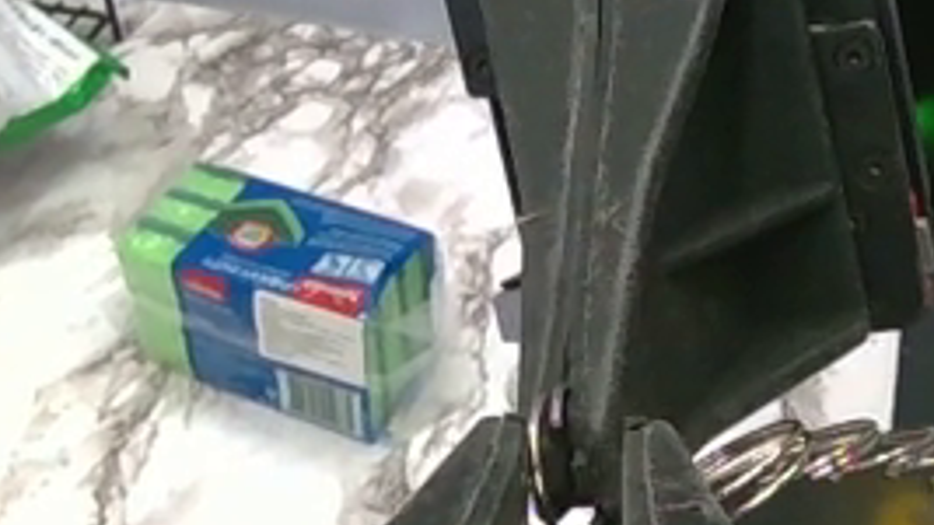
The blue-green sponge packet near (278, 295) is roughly 0.09 m across.
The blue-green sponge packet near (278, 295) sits 0.55 m from the camera.
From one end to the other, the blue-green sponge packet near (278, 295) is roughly 0.14 m.
